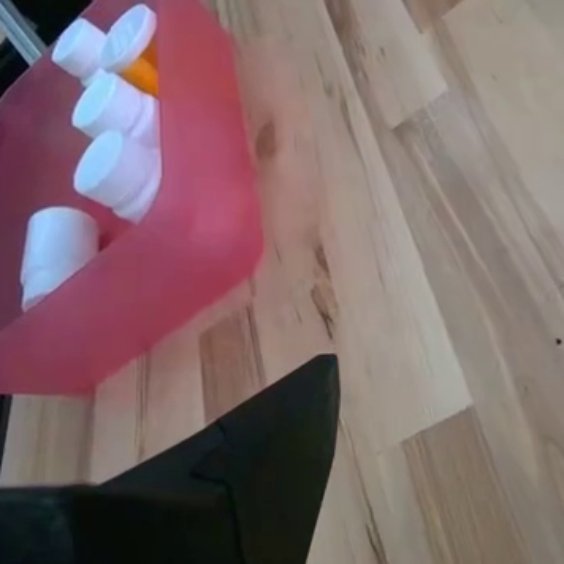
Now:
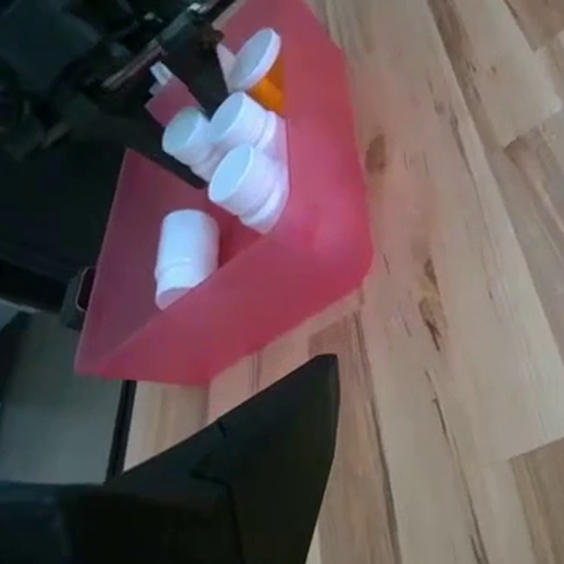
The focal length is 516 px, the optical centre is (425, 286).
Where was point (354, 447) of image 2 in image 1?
hidden
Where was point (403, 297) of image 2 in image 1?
[294, 286]
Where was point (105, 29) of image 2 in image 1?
out of view
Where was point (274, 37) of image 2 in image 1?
[149, 13]
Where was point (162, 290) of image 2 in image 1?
[30, 295]
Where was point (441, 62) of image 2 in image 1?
[330, 44]
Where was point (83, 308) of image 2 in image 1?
out of view
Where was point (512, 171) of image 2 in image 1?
[400, 153]
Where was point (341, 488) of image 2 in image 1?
hidden
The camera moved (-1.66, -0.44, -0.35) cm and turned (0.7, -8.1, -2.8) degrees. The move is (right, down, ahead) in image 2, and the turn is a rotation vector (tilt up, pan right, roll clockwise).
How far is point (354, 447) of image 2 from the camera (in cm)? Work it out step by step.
Same point in image 1: hidden, so can't triangulate
Depth by eye ≈ 24.1 cm
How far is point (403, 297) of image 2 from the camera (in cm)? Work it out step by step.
Same point in image 1: (294, 286)
Lens distortion: small
Without the rotation = (294, 286) rotated by (-0.7, 8.1, 2.8) degrees = (369, 288)
Parallax in x = 369 - 403 = -34 px
Pixels from centre = 369 - 425 = -56 px
Depth = (focal length * move right - pixels from centre * move ahead) / parallax = (516 * (-1.66) - (-56) * (-0.35)) / (-34) = (-856.56 - 19.6) / (-34) = -876.16 / (-34) = 25.8 cm
